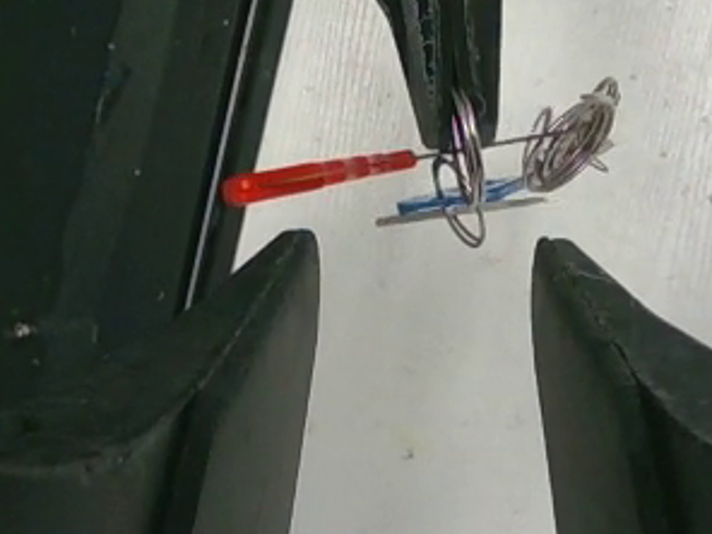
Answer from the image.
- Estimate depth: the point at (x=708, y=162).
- Roughly 0.43 m
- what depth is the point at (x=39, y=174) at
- Roughly 0.51 m
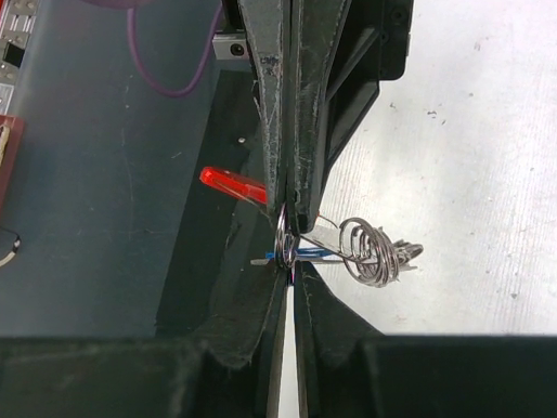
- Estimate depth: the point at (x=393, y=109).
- Roughly 0.46 m
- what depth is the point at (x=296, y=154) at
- Roughly 0.12 m
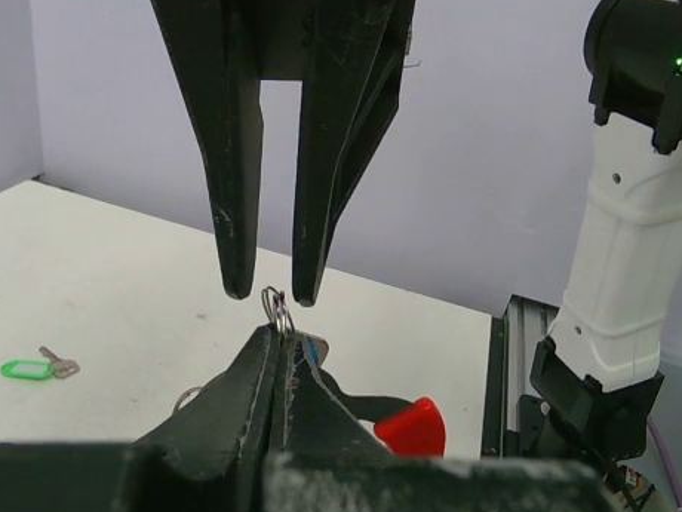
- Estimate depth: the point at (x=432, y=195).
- Roughly 0.77 m
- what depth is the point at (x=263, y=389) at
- Roughly 0.10 m
